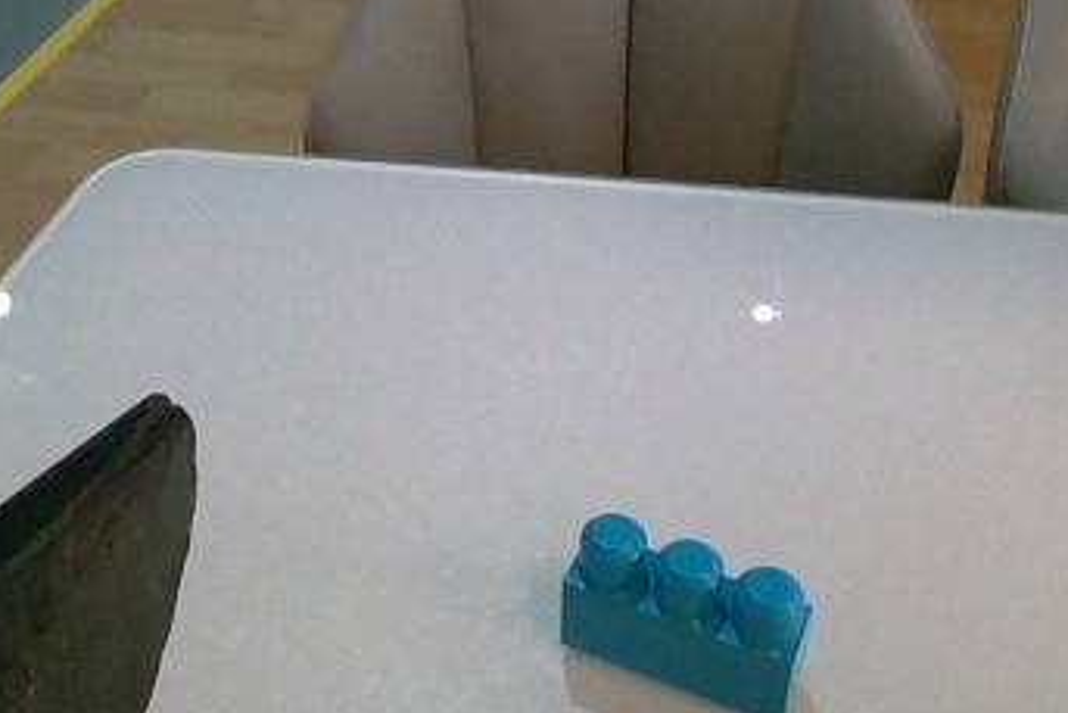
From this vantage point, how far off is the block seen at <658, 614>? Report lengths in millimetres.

about 474mm

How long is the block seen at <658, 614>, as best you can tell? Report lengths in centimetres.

about 9.1cm

